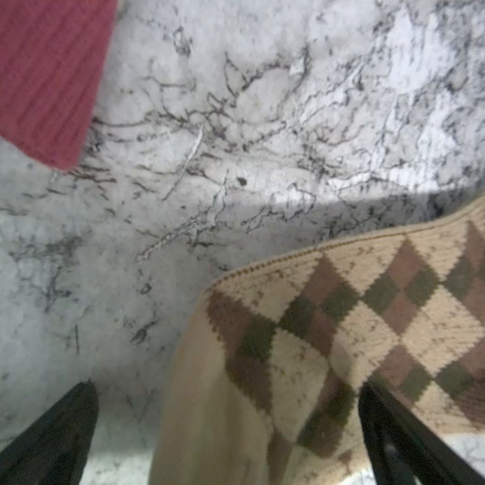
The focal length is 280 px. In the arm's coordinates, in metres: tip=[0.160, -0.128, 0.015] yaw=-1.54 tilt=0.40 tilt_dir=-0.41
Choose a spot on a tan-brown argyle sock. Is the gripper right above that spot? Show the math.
Tan-brown argyle sock: pixel (466, 309)
Where the gripper would land: (218, 380)
Gap right in the image ≈ 0.092 m
Gap up in the image ≈ 0.024 m
Image right, in the arm's axes = (cos(yaw), sin(yaw)) = (cos(-1.54), sin(-1.54)) = (0.031, -1.000)
Image up, in the arm's axes = (-sin(yaw), cos(yaw)) = (1.000, 0.031)
Move = gap right × image right + gap up × image up = 0.092 × (0.031, -1.000) + 0.024 × (1.000, 0.031) = (0.027, -0.091) m
Target = tip + move = (0.160, -0.128) + (0.027, -0.091) = (0.187, -0.219) m
Distance to move = √(0.027² + (-0.091)²) = 0.095 m
Lined up (within 0.02 m)? 0.095 ≥ 0.02, so no
